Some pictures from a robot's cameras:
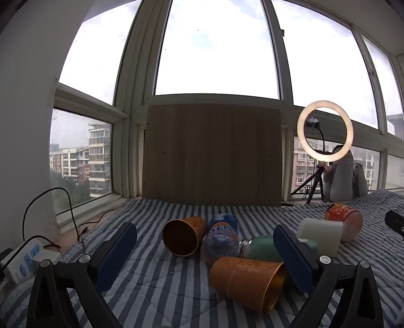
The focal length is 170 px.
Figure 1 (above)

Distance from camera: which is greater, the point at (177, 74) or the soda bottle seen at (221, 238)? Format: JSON {"result": "point at (177, 74)"}
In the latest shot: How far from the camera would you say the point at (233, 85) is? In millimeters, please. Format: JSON {"result_mm": 682}
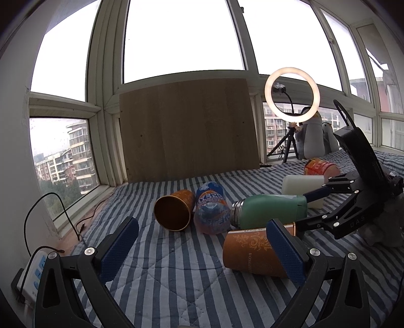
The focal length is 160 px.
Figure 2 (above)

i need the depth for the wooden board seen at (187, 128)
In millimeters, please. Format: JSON {"result_mm": 575}
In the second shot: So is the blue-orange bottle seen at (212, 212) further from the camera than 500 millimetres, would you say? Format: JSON {"result": false}
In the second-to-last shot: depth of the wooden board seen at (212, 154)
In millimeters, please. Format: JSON {"result_mm": 611}
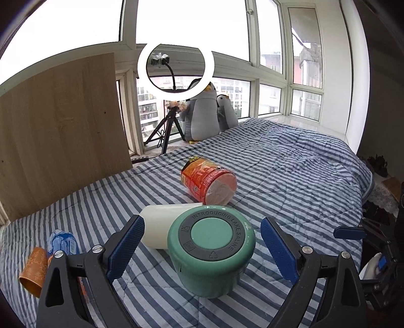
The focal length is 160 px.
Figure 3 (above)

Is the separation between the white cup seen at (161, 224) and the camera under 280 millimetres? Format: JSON {"result": true}
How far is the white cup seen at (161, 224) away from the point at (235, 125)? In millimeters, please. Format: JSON {"result_mm": 717}
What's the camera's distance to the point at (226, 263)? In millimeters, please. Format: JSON {"result_mm": 95}
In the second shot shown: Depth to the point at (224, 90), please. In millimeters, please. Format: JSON {"result_mm": 566}
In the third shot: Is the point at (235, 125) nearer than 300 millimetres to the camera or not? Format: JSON {"result": false}
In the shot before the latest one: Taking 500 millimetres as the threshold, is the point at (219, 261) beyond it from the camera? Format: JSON {"result": false}
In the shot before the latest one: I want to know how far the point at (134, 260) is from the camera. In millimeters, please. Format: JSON {"result_mm": 201}
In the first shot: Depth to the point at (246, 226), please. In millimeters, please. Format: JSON {"result_mm": 409}
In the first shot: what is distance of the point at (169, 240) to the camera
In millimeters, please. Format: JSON {"result_mm": 289}
